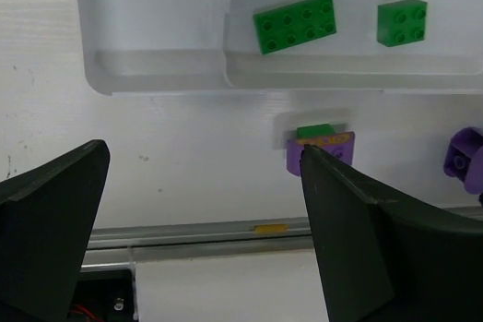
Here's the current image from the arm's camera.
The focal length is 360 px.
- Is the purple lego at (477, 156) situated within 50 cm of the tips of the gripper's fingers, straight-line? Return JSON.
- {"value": true}
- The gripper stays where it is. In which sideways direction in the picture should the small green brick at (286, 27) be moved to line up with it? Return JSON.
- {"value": "left"}
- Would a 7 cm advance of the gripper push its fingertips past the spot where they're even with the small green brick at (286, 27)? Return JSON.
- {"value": false}
